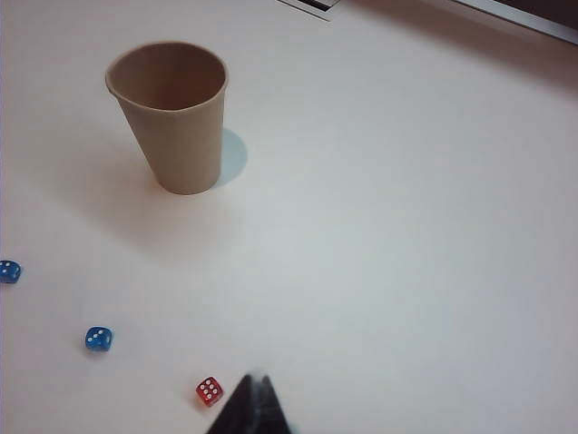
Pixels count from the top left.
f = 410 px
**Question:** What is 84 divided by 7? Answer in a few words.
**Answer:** 12

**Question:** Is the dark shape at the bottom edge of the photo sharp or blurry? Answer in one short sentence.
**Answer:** The dark shape at the bottom edge is blurry.

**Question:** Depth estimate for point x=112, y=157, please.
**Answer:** About 34.5 centimeters.

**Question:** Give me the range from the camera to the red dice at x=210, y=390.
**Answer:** Roughly 23.7 centimeters from the viewpoint.

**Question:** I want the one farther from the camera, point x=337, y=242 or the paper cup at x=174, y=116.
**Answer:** Looks like point x=337, y=242.

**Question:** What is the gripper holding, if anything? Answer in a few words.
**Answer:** Nothing that can be seen

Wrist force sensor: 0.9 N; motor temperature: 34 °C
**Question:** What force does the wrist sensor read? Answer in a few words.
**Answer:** 0.9 N

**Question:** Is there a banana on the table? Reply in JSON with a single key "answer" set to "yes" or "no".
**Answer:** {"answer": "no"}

